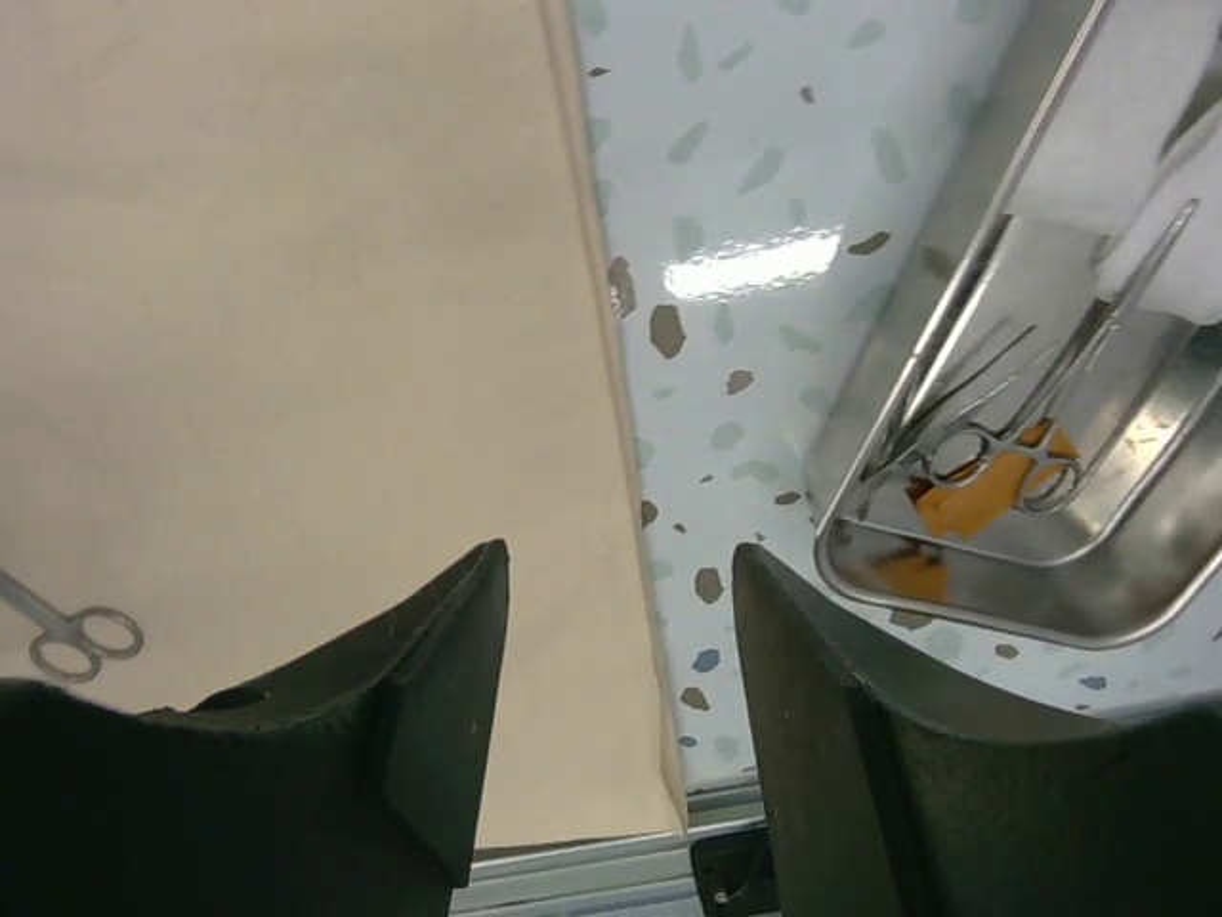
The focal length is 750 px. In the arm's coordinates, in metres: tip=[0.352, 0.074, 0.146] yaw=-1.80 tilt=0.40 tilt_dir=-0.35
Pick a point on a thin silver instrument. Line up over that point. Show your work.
Thin silver instrument: at (62, 629)
Spot straight below the gripper: (603, 351)
Gap right in the image ≈ -0.235 m
Gap up in the image ≈ -0.123 m
Image right, in the arm's axes = (cos(yaw), sin(yaw)) = (cos(-1.80), sin(-1.80)) = (-0.227, -0.974)
Image up, in the arm's axes = (-sin(yaw), cos(yaw)) = (0.974, -0.227)
Move = gap right × image right + gap up × image up = -0.235 × (-0.227, -0.974) + (-0.123) × (0.974, -0.227) = (-0.066, 0.257) m
Goal = tip + move = (0.352, 0.074) + (-0.066, 0.257) = (0.286, 0.331) m
Length of the move = √((-0.066)² + 0.257²) = 0.265 m
Lined up before the move (within 0.02 m)? 0.265 ≥ 0.02, so no
